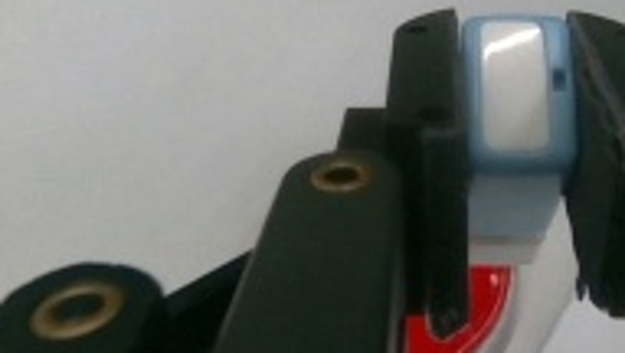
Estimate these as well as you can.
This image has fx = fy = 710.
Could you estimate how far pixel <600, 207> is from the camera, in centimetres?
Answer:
roughly 8.6 cm
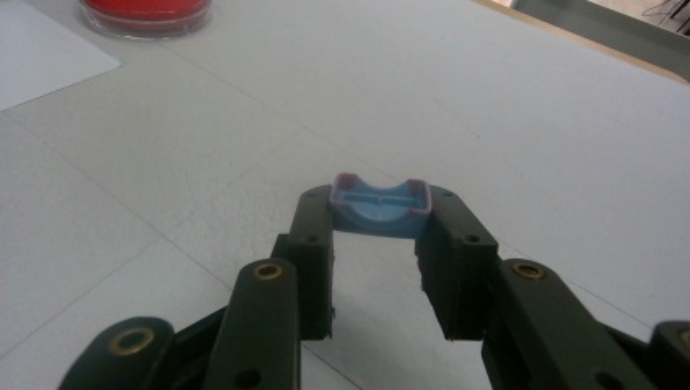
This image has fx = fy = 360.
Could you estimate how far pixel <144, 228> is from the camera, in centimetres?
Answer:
roughly 13.8 cm
